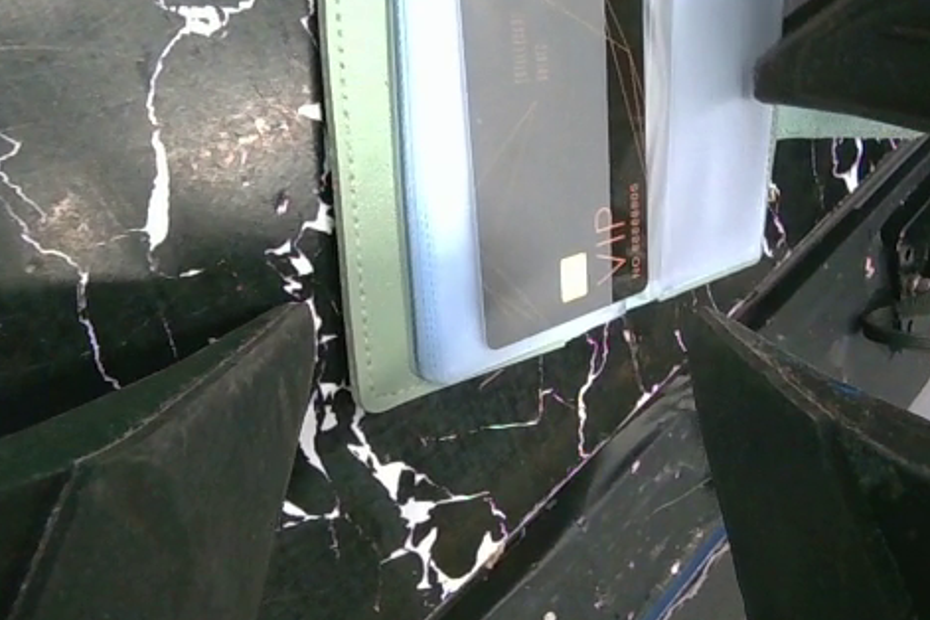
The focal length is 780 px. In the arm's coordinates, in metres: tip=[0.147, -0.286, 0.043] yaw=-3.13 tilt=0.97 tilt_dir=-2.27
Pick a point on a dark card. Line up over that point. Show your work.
Dark card: at (553, 149)
Going straight down, the gripper lands at: (437, 307)
Gap right in the picture ~ 0.030 m
Gap up in the picture ~ 0.032 m
Picture right, in the arm's axes = (cos(yaw), sin(yaw)) = (cos(-3.13), sin(-3.13)) = (-1.000, -0.012)
Picture up, in the arm's axes = (-sin(yaw), cos(yaw)) = (0.012, -1.000)
Move = gap right * picture right + gap up * picture up = 0.030 * (-1.000, -0.012) + 0.032 * (0.012, -1.000) = (-0.030, -0.032) m
New position = tip + move = (0.147, -0.286) + (-0.030, -0.032) = (0.117, -0.318) m
Distance to move = sqrt((-0.030)**2 + (-0.032)**2) = 0.044 m
Lined up before moving (within 0.02 m)? 0.044 >= 0.02, so no
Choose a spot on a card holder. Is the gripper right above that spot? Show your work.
Card holder: at (705, 131)
Going straight down, the gripper lands at: (437, 307)
Gap right in the picture ~ 0.092 m
Gap up in the picture ~ 0.033 m
Picture right, in the arm's axes = (cos(yaw), sin(yaw)) = (cos(-3.13), sin(-3.13)) = (-1.000, -0.012)
Picture up, in the arm's axes = (-sin(yaw), cos(yaw)) = (0.012, -1.000)
Move = gap right * picture right + gap up * picture up = 0.092 * (-1.000, -0.012) + 0.033 * (0.012, -1.000) = (-0.092, -0.034) m
New position = tip + move = (0.147, -0.286) + (-0.092, -0.034) = (0.055, -0.320) m
Distance to move = sqrt((-0.092)**2 + (-0.034)**2) = 0.098 m
Lined up (within 0.02 m)? 0.098 >= 0.02, so no
